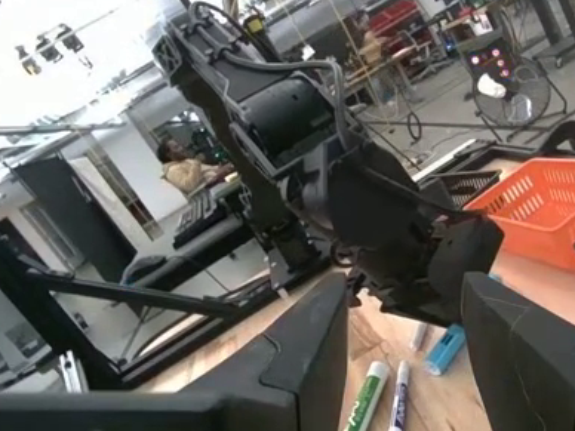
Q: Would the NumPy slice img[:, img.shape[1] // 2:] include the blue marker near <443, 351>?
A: yes
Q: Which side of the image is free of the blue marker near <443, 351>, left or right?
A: left
